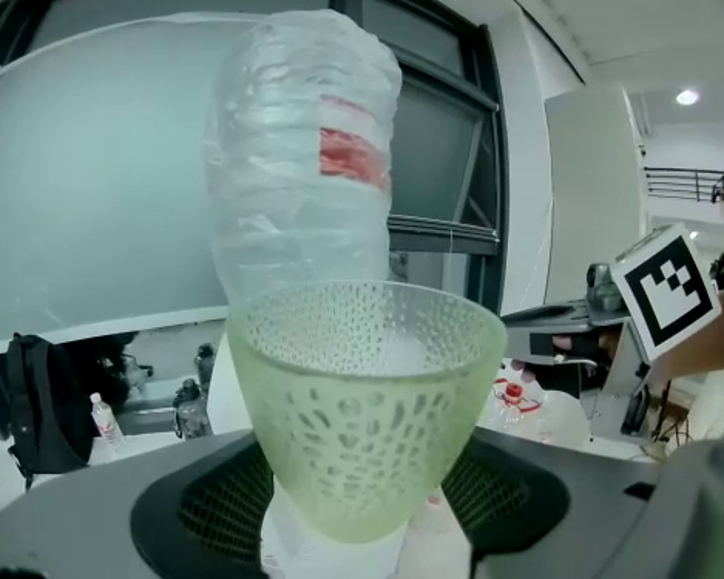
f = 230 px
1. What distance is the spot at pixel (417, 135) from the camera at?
42 in
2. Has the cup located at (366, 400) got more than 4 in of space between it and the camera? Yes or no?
No
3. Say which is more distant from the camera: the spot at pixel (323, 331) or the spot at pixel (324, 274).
The spot at pixel (324, 274)
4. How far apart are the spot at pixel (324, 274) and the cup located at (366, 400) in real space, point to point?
8 in
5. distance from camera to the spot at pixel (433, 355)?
4 in
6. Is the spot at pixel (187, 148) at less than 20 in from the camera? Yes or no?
No
